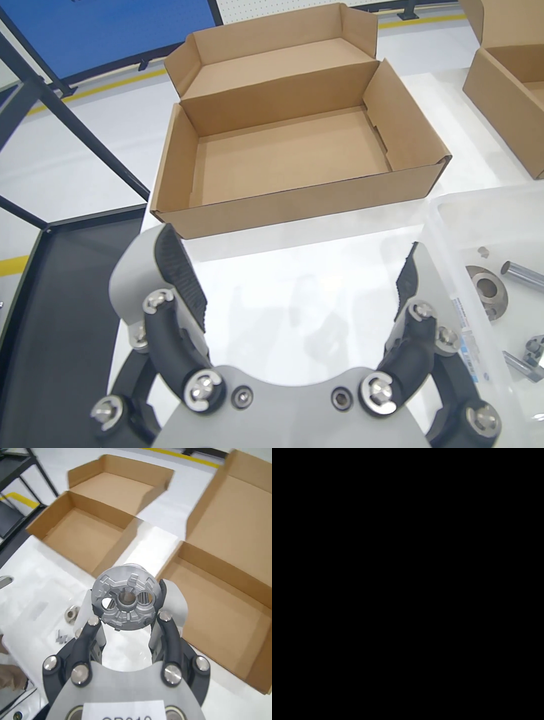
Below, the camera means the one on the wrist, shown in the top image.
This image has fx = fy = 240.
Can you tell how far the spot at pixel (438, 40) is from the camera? 1343mm
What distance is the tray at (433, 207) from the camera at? 197mm
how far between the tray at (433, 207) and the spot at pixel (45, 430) 573mm
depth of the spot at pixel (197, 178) 368mm
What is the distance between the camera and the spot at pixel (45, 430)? 299mm
